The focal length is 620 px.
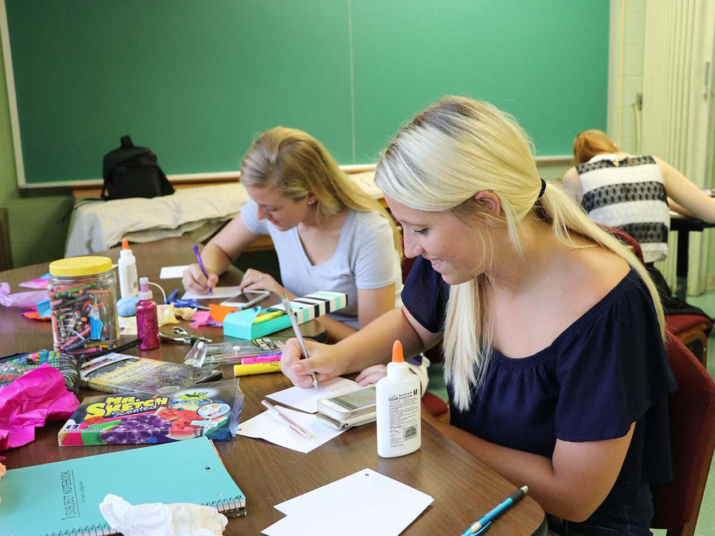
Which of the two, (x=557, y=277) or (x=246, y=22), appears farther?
(x=246, y=22)

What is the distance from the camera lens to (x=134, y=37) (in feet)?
12.7

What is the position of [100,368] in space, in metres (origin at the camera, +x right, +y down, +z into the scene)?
(-0.52, 0.20, 1.27)

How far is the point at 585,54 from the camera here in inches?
197

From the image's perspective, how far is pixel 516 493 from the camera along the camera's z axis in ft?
2.65

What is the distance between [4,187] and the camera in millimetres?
3663

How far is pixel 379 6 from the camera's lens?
14.5 ft

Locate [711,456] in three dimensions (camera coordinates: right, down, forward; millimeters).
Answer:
(598, 318, 1049)

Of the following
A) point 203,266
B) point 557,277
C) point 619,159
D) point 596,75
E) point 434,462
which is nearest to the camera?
point 434,462

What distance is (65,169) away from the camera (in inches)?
152

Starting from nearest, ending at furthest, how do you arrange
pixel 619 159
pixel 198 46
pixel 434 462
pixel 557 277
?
pixel 434 462 < pixel 557 277 < pixel 619 159 < pixel 198 46

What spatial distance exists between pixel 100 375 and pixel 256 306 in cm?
49

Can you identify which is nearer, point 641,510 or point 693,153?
point 641,510

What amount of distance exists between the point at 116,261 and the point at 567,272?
187 centimetres

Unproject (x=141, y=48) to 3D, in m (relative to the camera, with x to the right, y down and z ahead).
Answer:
(-1.35, -1.37, 3.90)

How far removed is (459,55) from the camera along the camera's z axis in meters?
4.70

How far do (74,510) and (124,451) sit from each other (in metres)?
0.15

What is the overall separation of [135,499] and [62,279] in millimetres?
694

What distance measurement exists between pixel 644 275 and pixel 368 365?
0.56 meters

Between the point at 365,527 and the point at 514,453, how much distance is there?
1.34 feet

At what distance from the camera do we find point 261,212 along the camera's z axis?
6.41 ft

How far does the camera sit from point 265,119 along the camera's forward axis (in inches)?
168

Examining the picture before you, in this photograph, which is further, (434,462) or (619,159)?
(619,159)
